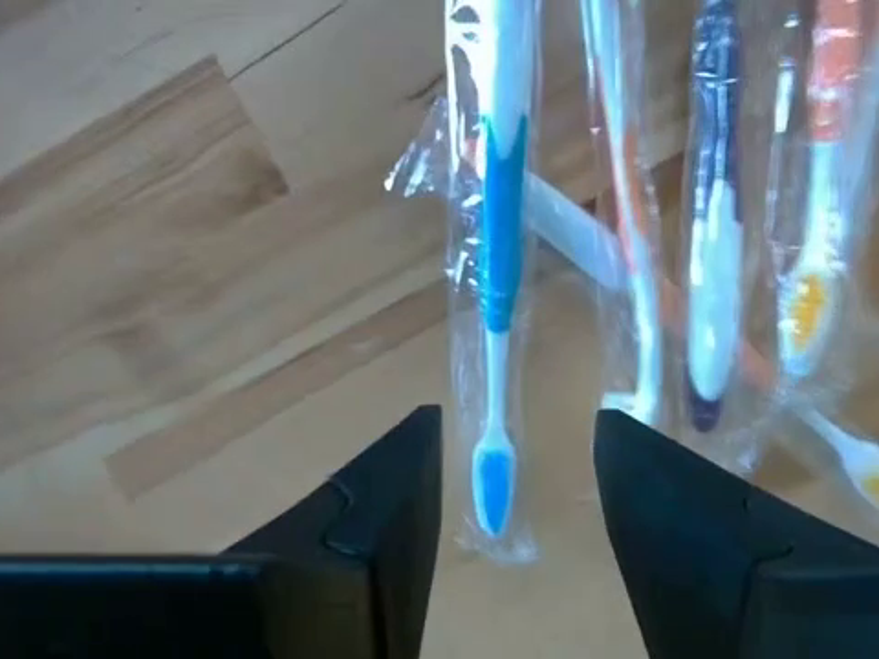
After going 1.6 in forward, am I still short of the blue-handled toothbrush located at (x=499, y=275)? Yes
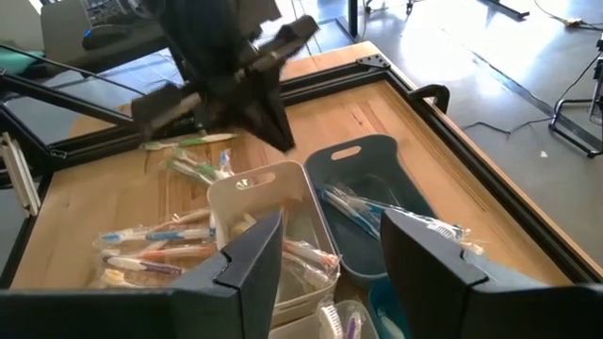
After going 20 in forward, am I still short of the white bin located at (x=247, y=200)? No
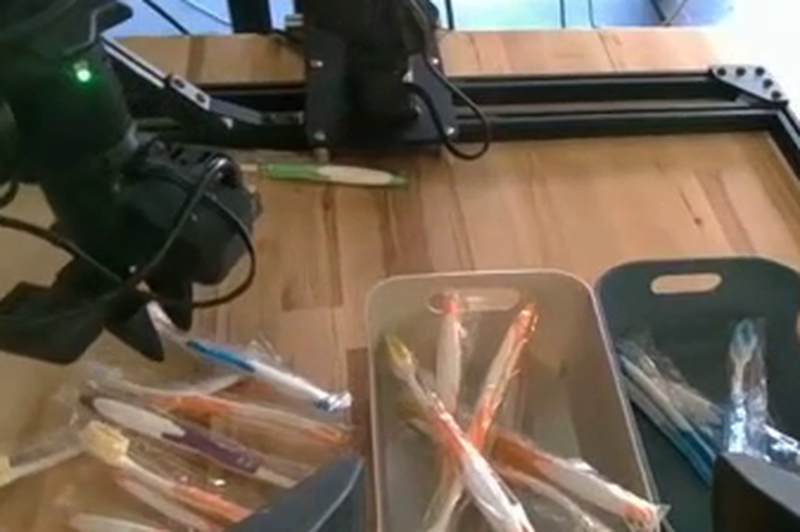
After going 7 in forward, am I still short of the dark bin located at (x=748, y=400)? Yes
